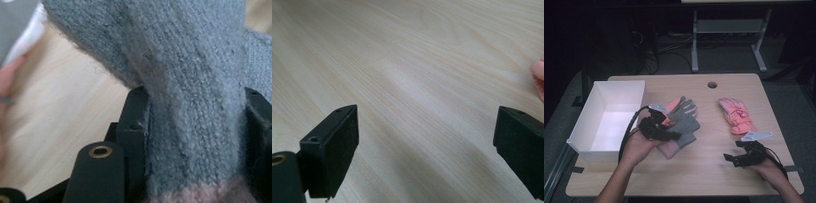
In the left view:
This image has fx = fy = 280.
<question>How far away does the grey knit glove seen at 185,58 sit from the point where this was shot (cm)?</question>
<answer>about 8.5 centimeters</answer>
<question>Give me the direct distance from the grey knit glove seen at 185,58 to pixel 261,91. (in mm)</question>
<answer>about 54 millimeters</answer>
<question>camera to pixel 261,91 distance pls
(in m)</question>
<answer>about 0.119 meters</answer>
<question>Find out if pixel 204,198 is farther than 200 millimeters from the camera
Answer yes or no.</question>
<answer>no</answer>
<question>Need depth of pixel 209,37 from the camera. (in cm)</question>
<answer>about 8.7 centimeters</answer>
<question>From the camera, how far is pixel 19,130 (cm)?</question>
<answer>about 22.1 centimeters</answer>
